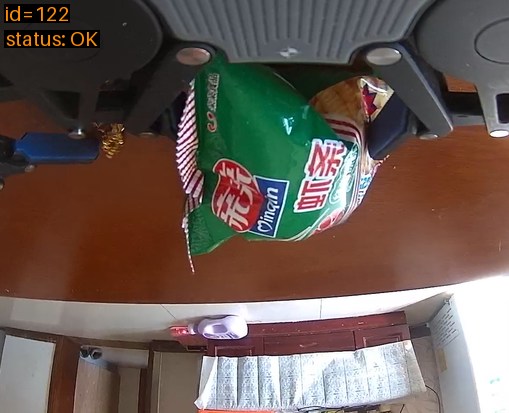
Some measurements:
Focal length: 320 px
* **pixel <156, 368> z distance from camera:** 2.07m
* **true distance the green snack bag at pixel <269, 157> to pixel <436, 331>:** 2.15m
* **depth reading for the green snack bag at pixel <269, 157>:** 0.11m
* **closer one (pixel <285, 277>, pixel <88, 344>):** pixel <285, 277>
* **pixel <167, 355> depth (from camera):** 2.13m
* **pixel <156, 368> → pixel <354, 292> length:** 2.17m
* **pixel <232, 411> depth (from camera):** 1.47m
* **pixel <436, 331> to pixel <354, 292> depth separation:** 1.34m
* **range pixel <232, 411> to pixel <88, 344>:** 1.76m
